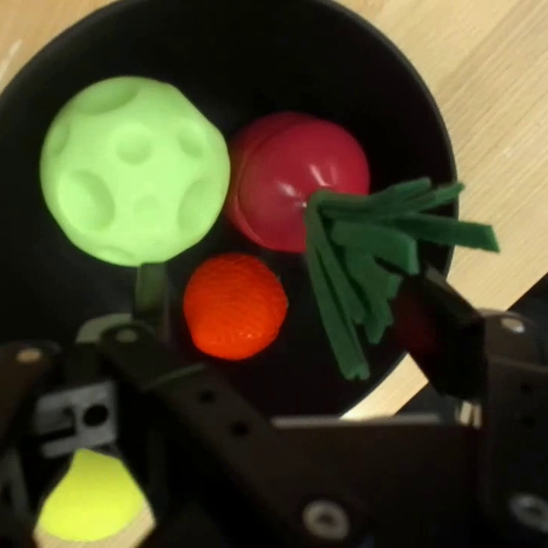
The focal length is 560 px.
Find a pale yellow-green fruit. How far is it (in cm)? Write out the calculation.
Position in the image: (136, 172)
Endpoints: (65, 104), (198, 241)
Size in the image = sqrt((198 - 65)^2 + (241 - 104)^2) = 191 px
Physical size: about 6.2 cm
Depth = focal length * physical size / size in the image = 560 * 6.2 / 191 = 18.2 cm
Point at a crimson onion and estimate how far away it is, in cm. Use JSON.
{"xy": [300, 176], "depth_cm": 18.7}
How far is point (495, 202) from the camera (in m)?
0.270
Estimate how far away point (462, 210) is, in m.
0.269
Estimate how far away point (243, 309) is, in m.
0.223
